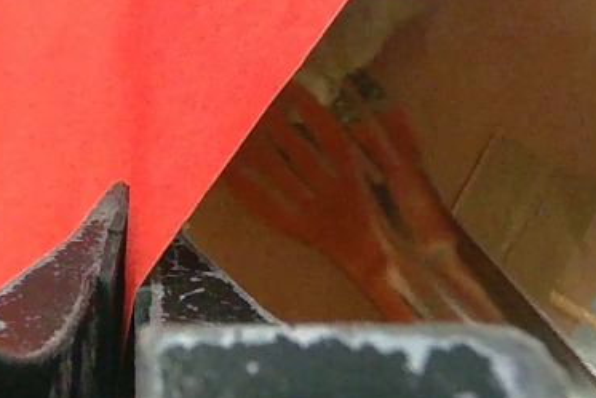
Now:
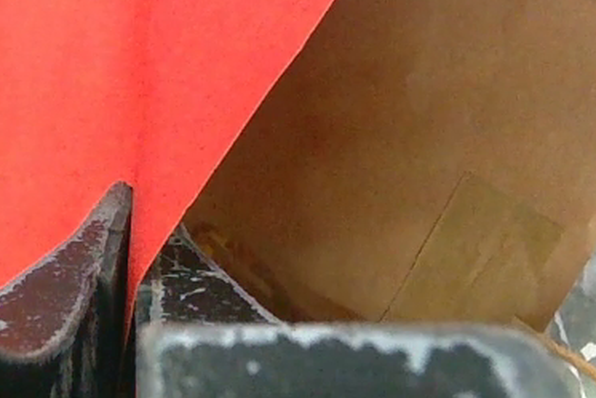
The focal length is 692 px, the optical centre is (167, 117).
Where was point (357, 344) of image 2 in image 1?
on the gripper
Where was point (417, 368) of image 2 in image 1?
on the gripper
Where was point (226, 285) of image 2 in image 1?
on the gripper
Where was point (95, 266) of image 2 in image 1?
on the gripper
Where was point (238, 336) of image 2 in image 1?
on the gripper
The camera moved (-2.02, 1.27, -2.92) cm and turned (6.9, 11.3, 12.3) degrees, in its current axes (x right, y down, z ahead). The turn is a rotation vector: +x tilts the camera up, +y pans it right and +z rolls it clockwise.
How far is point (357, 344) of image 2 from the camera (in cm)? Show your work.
Same point in image 1: it moves with the camera, so can't triangulate
Depth ~ 3.4 cm
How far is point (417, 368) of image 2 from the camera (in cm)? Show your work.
Same point in image 1: it moves with the camera, so can't triangulate
Depth ~ 3.2 cm
